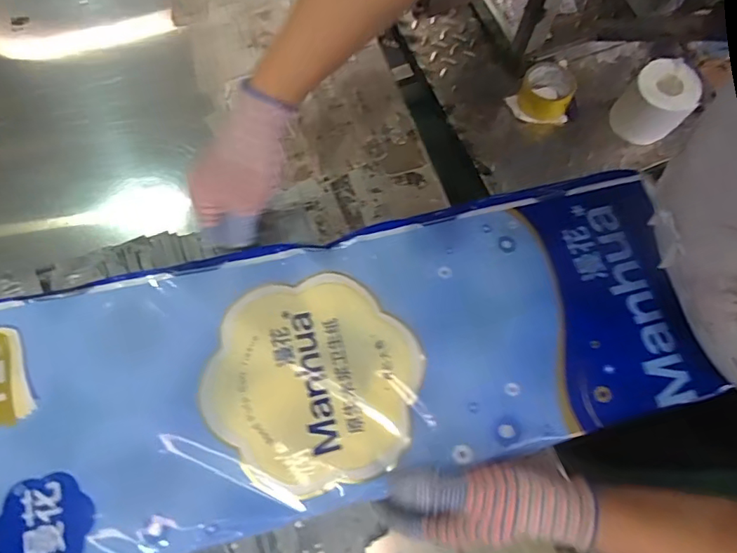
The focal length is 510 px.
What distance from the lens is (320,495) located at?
36.1cm

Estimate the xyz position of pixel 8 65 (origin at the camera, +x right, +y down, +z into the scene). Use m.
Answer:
(-0.674, -0.395, 0.960)

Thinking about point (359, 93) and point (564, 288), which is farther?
point (359, 93)

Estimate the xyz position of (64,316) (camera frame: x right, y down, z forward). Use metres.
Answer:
(-0.226, 0.030, 0.381)

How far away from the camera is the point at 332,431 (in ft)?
1.22

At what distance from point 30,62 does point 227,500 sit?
1014mm

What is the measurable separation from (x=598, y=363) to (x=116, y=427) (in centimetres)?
36.3

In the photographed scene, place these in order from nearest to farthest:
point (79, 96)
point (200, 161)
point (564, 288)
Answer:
point (200, 161) → point (564, 288) → point (79, 96)

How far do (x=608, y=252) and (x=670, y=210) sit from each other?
4.63 inches

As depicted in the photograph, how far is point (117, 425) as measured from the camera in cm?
36.2

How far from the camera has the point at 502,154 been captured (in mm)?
925

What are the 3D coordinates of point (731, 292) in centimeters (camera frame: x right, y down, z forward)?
(20.8, 0.9, 29.4)

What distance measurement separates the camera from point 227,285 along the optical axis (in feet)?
1.33

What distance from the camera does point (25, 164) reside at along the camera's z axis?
115.8cm

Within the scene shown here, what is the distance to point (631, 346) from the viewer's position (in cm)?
41.2

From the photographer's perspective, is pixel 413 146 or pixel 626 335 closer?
pixel 626 335

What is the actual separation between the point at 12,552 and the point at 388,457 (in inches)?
10.00

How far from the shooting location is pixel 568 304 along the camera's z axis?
1.371 ft

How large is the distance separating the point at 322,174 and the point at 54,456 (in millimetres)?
360

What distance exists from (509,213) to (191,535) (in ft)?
1.14

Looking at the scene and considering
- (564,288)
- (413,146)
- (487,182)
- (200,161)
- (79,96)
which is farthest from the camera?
(79,96)

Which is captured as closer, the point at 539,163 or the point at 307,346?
the point at 307,346

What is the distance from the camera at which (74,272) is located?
0.50 m
